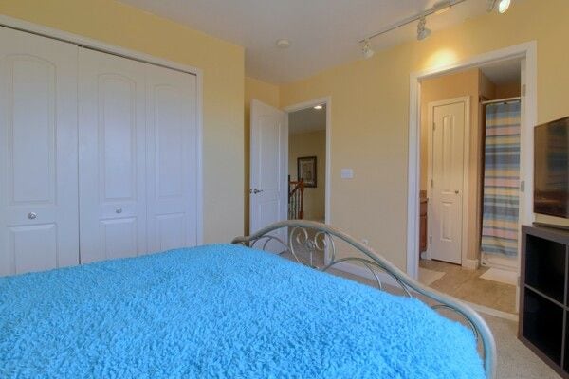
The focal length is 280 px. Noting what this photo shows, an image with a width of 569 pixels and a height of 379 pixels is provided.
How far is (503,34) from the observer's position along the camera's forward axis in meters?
2.17

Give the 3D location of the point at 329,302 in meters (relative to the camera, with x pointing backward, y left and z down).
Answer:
(-0.82, -0.13, 0.33)

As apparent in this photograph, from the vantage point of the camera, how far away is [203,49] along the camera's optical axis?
8.59 feet

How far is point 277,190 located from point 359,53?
6.18ft

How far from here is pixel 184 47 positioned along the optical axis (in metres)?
2.50

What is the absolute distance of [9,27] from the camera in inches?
69.7

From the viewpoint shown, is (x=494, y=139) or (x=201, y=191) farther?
(x=494, y=139)

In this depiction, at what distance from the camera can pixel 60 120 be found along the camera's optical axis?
1.93 m

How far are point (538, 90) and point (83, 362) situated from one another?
9.24 ft

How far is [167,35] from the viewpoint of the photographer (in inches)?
94.3

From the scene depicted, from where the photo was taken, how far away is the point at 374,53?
2879 millimetres

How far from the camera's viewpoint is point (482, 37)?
7.45 feet

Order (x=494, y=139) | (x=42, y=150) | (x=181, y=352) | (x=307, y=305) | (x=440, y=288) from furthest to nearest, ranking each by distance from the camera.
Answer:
1. (x=494, y=139)
2. (x=440, y=288)
3. (x=42, y=150)
4. (x=307, y=305)
5. (x=181, y=352)

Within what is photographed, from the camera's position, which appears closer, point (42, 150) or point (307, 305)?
point (307, 305)

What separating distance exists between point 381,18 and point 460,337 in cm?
242

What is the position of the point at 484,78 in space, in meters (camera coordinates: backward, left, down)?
(-3.42, -2.40, -1.34)

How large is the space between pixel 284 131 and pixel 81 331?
11.4ft

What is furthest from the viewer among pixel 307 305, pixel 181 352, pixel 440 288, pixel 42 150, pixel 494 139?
pixel 494 139

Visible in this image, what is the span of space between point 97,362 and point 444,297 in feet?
3.05

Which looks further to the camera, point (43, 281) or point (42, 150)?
point (42, 150)

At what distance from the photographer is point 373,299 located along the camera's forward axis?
2.74 feet

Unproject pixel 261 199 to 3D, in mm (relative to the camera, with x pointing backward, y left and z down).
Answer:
(-3539, 289, 124)

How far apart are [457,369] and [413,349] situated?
0.10 metres
